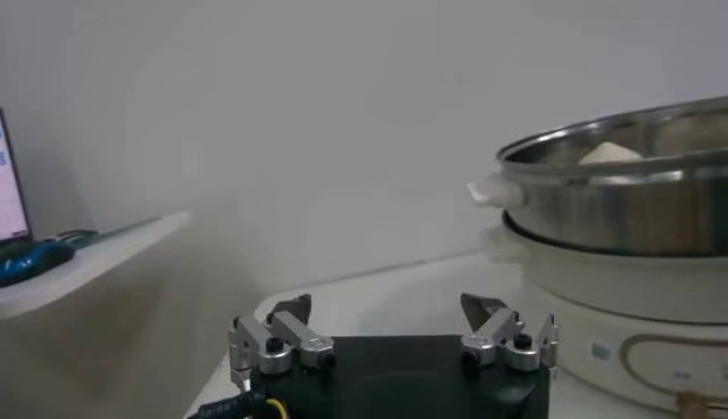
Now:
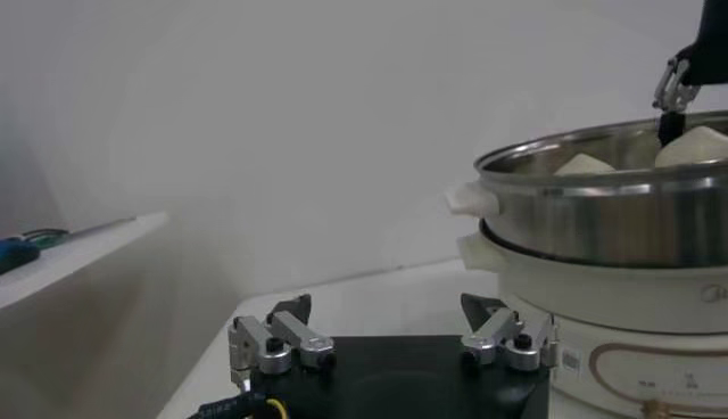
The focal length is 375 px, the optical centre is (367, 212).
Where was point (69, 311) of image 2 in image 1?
[101, 309]
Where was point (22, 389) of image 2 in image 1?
[60, 383]
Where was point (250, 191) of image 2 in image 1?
[270, 189]
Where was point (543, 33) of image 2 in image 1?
[562, 20]
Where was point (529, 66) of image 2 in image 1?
[549, 54]
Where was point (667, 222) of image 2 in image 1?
[701, 209]
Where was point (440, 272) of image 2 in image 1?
[461, 266]
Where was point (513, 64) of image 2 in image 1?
[532, 52]
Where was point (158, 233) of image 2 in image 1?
[182, 233]
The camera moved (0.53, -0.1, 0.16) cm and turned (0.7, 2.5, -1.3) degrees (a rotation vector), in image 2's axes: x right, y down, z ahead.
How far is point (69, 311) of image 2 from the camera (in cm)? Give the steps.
Match in image 1: (101, 309)
Lens distortion: small
With the camera's turn undone = (101, 309) rotated by (-0.7, -2.5, 1.3) degrees = (72, 311)
Disparity in x = 72 − 69 = 3 px, too small to triangulate
Depth by eye ≈ 77.4 cm
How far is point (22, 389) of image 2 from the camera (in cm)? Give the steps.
Match in image 1: (60, 383)
Lens distortion: small
With the camera's turn undone = (60, 383) rotated by (-0.7, -2.5, 1.3) degrees = (26, 388)
Disparity in x = 26 − 22 = 4 px, too small to triangulate
Depth by eye ≈ 82.3 cm
